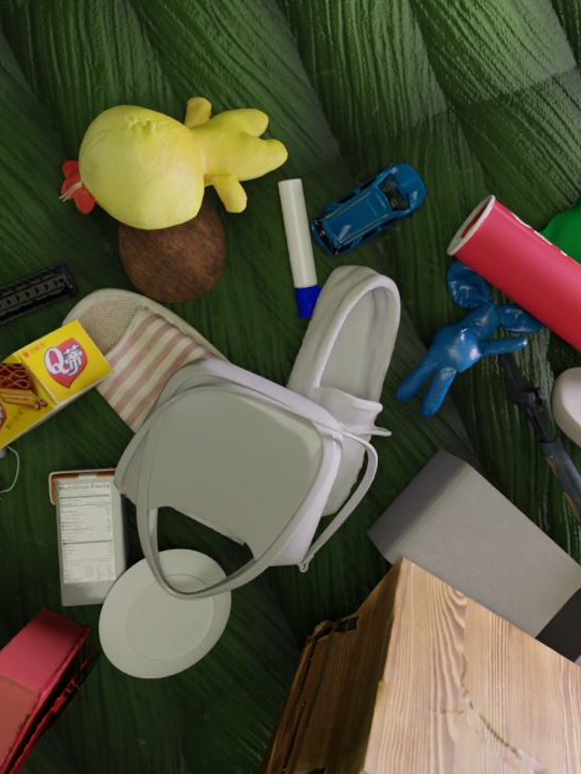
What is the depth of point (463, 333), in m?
0.934
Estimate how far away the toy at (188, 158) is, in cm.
90.6
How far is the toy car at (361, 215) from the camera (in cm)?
96.3
